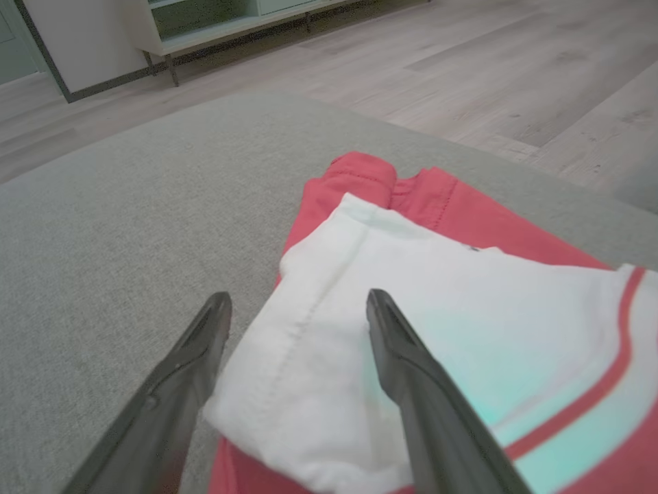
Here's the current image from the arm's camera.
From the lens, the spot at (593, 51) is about 1.523 m away.
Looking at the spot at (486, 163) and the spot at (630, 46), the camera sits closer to the spot at (486, 163).
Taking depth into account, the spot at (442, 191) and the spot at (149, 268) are 0.164 m apart.
